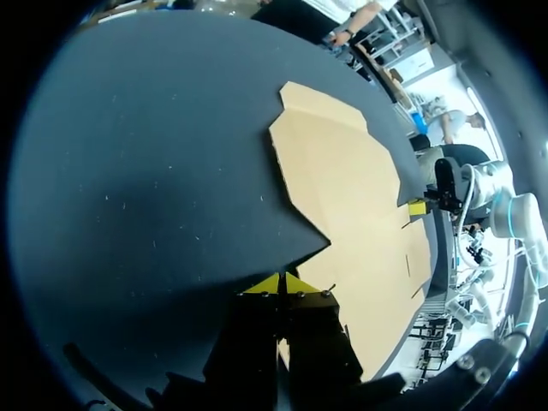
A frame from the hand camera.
Of point (319, 91) and point (205, 348), the one farther from the camera is point (319, 91).
Along the viewing axis, point (422, 288) lies beyond point (406, 253) by 0.051 m.
In this photo, of the cardboard located at (351, 198) and point (151, 321), the one closer to the camera is point (151, 321).
Point (370, 312) is at a depth of 0.170 m.
Relative to the camera, point (271, 255) sits at a depth of 0.120 m.
The actual distance between the cardboard located at (351, 198) and point (205, 348) is close to 0.191 m.
Taking depth into account, point (406, 253) and point (271, 255) are 0.267 m apart.
